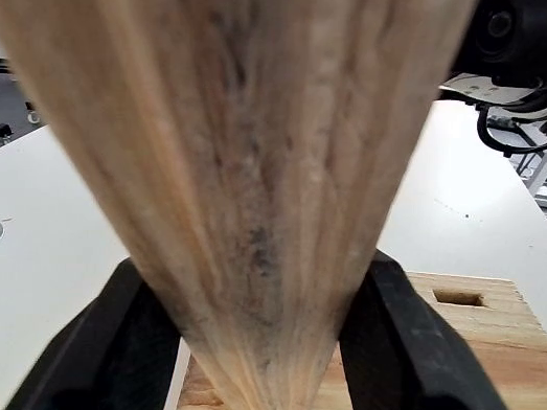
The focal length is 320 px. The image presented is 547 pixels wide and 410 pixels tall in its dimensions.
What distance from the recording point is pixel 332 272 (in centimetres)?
5.9

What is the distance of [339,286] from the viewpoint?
0.062 metres

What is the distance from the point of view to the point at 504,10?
4.92 inches

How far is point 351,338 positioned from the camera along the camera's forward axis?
0.070 meters

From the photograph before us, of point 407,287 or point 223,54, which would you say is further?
point 407,287

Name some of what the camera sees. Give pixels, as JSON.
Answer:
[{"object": "wooden crossbar", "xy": [246, 175]}]

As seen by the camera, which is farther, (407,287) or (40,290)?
(40,290)

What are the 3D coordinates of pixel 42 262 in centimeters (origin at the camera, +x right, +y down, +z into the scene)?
(-19.5, 4.8, 26.2)

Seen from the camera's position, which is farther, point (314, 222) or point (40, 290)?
point (40, 290)

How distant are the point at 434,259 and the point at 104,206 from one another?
0.307 m

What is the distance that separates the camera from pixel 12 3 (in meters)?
0.033

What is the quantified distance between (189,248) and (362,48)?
3.8cm

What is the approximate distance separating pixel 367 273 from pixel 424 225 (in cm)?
30.1

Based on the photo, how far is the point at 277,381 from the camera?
8.5 centimetres

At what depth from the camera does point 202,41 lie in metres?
0.035

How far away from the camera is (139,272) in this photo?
0.060 m

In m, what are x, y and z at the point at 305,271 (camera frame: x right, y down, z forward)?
(0.006, 0.012, 0.057)
